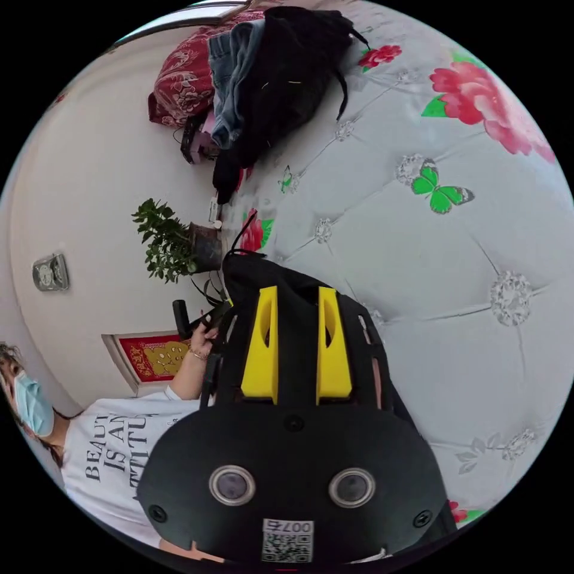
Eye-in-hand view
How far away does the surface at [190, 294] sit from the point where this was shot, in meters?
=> 1.250 meters.
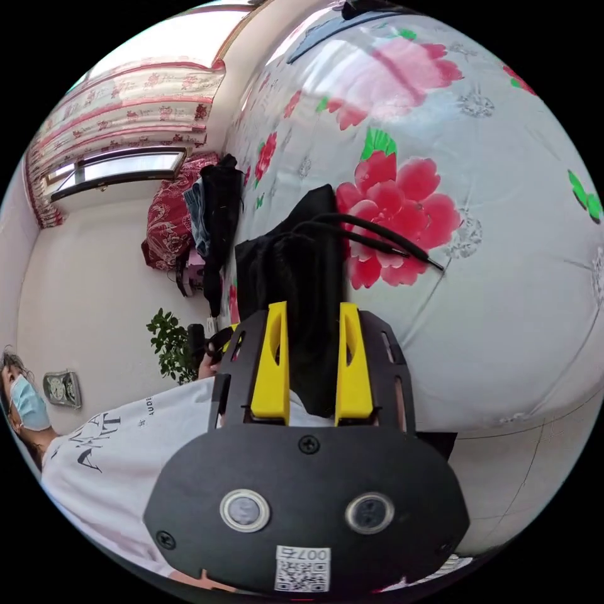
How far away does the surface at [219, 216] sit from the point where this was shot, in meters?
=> 0.569 meters.
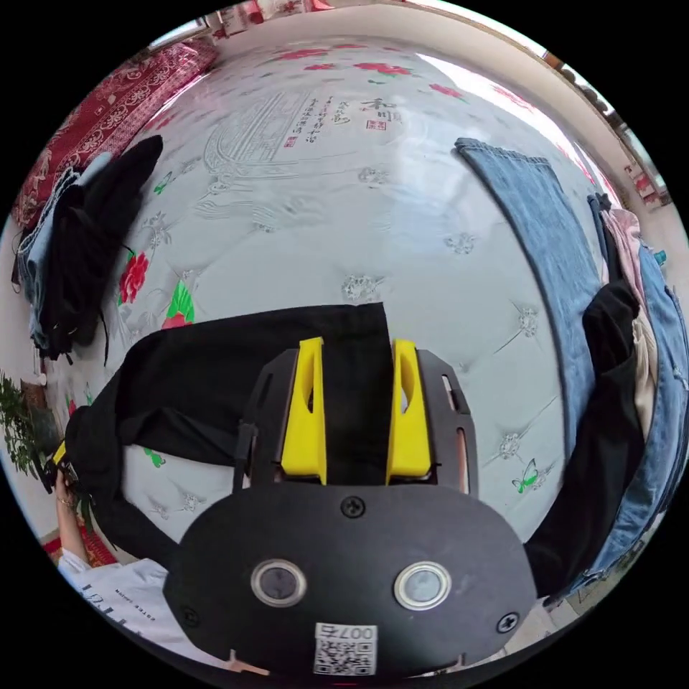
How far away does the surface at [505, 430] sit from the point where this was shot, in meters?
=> 0.177 meters.
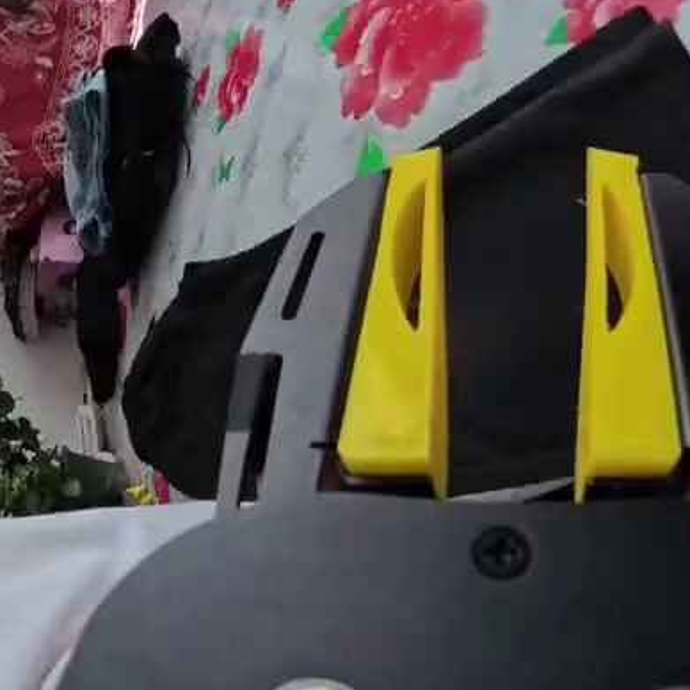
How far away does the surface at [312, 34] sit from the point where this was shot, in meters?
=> 0.487 meters.
